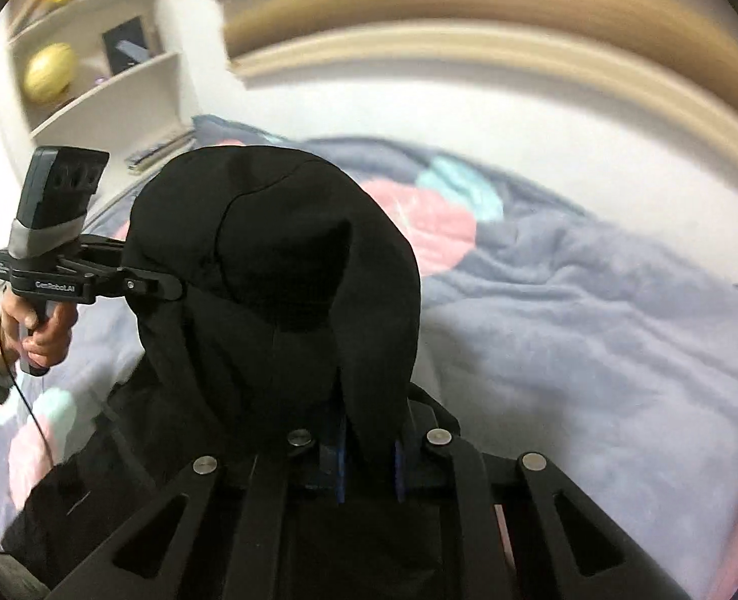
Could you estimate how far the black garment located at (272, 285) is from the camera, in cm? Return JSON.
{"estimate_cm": 15.0}
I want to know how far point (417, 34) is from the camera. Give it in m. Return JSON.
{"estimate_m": 0.336}
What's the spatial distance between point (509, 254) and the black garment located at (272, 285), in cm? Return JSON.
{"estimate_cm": 30.8}
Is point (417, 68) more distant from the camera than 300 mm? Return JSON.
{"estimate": true}
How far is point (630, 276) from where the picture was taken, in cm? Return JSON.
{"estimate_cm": 28.9}
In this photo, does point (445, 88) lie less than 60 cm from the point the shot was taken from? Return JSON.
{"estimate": true}
